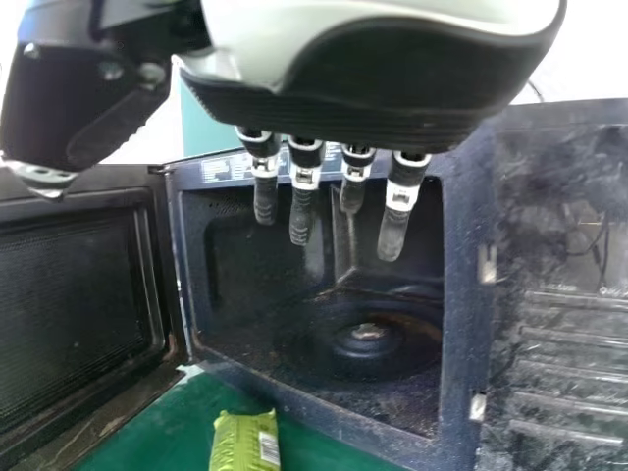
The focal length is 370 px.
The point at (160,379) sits 32 cm from the camera.
